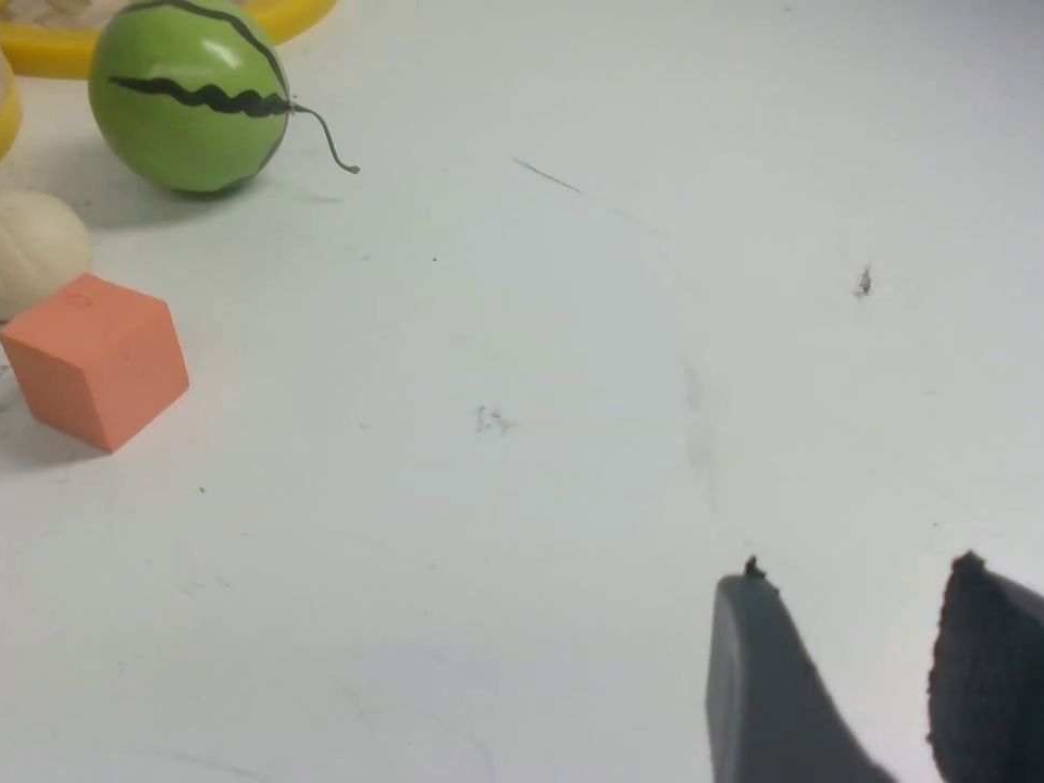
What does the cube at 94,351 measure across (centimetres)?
5.3 centimetres

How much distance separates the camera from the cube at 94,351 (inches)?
11.1 inches

